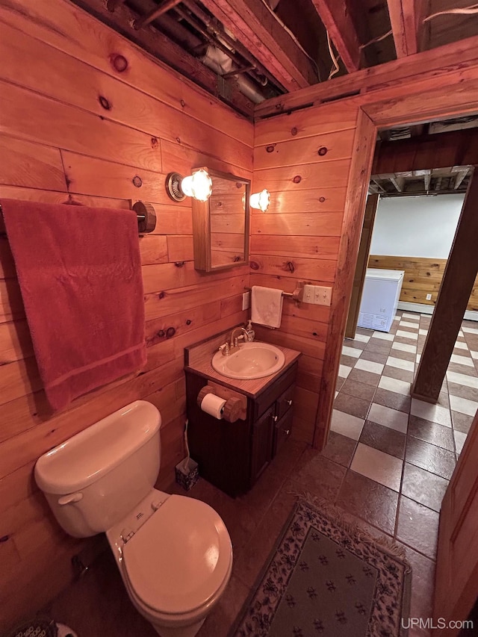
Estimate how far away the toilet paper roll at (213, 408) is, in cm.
130.2
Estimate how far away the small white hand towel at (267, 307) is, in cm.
181.4
